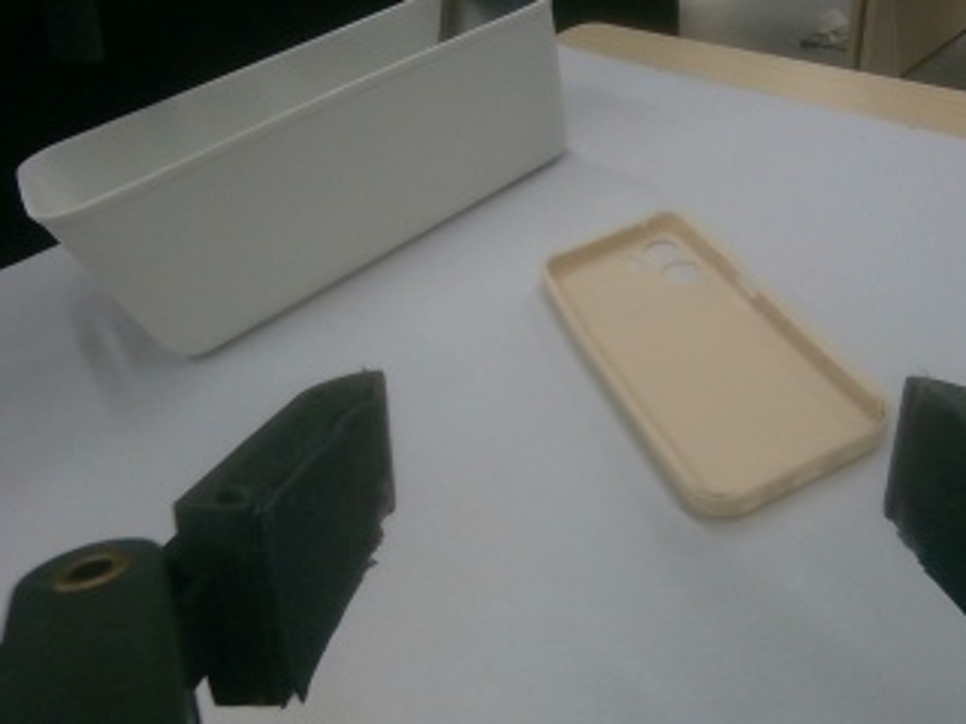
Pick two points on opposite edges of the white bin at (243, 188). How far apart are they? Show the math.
Actual size ≈ 25.6 cm
Opposite edges: (88, 264), (558, 74)
Size in pixels = sqrt((558 - 88)^2 + (264 - 74)^2) = 507 px
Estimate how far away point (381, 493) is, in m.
0.090
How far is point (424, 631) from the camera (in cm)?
21.3
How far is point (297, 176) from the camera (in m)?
0.314
